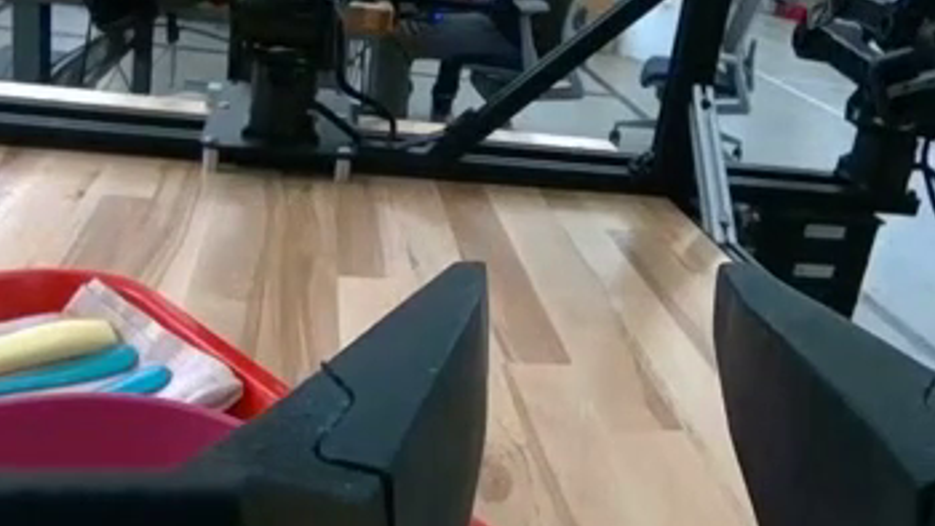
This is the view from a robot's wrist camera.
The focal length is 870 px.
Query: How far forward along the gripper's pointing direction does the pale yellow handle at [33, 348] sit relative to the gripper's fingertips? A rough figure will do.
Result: 0.25 metres or so.
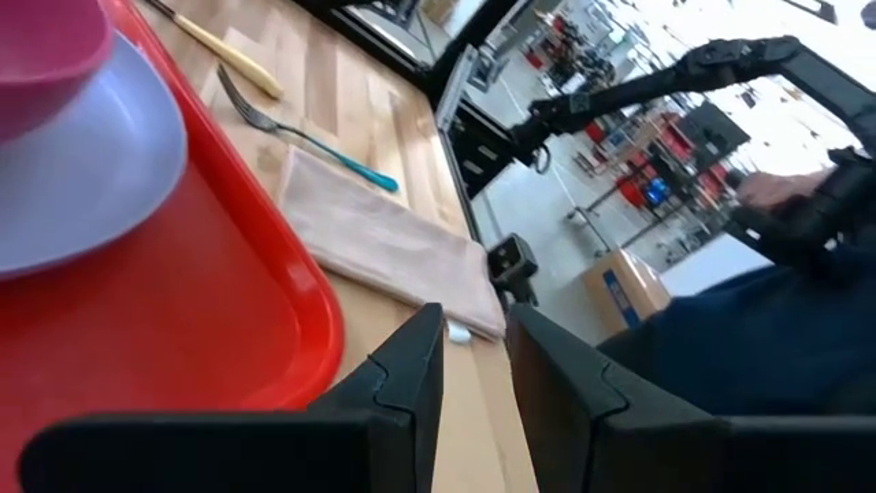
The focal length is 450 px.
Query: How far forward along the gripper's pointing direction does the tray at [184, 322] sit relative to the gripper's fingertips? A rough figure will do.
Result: 0.11 metres or so.
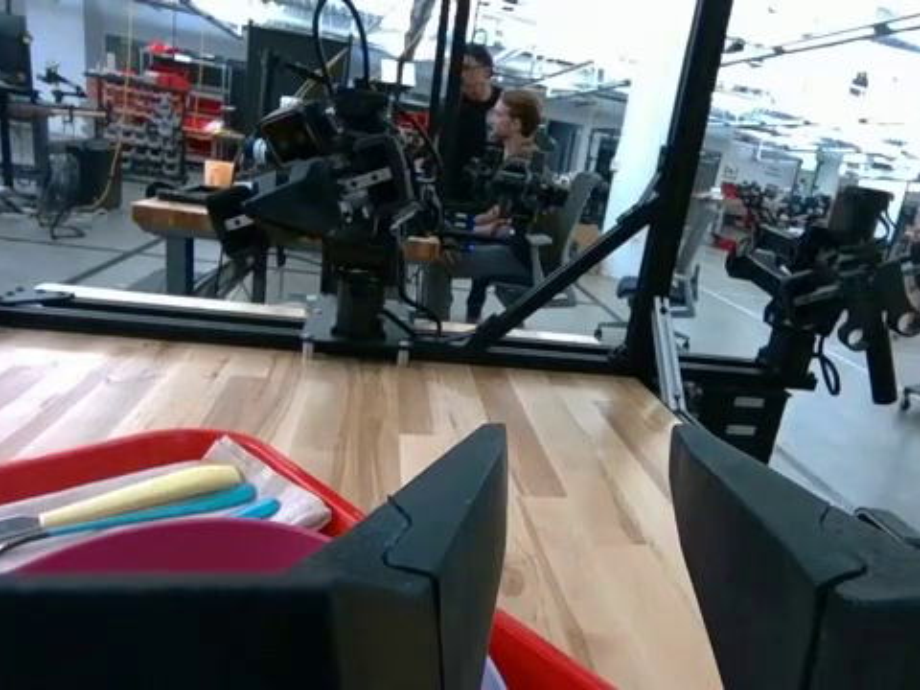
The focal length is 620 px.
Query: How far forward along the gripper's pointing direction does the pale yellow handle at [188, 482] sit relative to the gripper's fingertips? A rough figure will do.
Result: 0.26 metres or so.
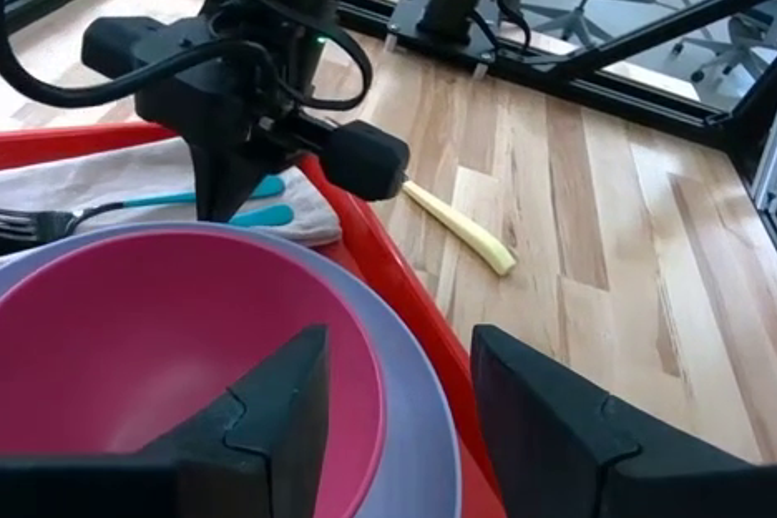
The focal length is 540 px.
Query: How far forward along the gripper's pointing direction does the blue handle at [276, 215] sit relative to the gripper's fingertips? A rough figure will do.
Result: 0.26 metres or so.
